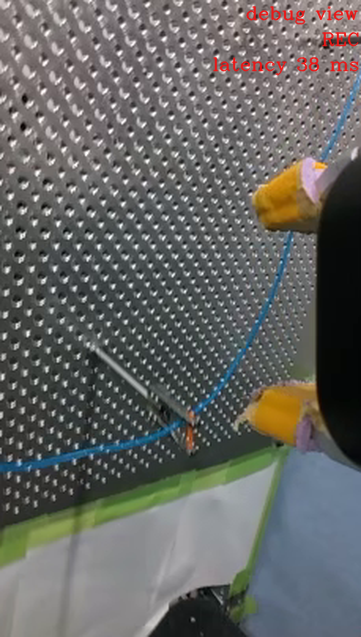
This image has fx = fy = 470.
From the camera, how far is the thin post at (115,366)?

I'd estimate 17.7 inches.

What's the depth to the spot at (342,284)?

It's roughly 3.2 inches from the lens.

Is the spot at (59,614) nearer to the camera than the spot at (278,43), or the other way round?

The nearer one is the spot at (278,43).

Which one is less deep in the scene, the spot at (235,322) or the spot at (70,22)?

The spot at (70,22) sits closer.

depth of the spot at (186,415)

Roughly 14.3 inches.

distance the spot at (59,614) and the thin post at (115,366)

They're about 15.2 inches apart.

